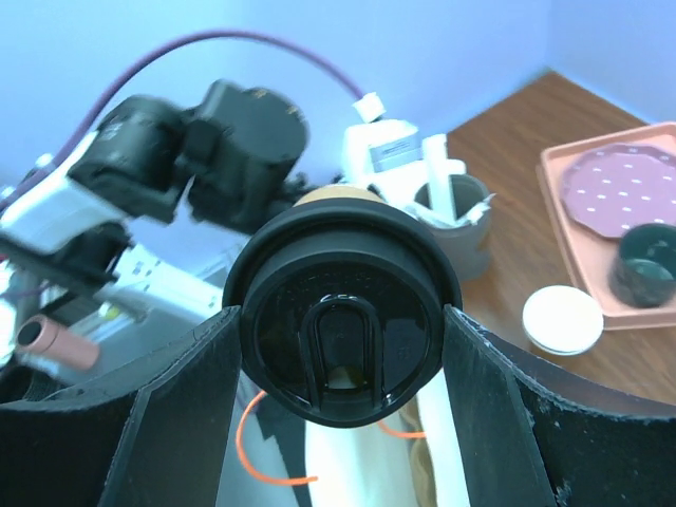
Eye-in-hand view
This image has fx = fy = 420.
Input: Please tell me the depth of the black lid seen at (343,284) as seen from the camera. Give it in centimetres. Just the number.
Output: 13.6
Input: Please tell me the depth of the dark mug seen at (641,279) as seen from the camera. Give it in centimetres. Just the number.
Output: 52.7
Input: Hey, how wide's the black lid seen at (343,284) in centimetres? Just the number.
Output: 8.0
Input: Distance, the black lid seen at (343,284) to the dark mug seen at (641,279) in centimetres? Just the number.
Output: 54.5
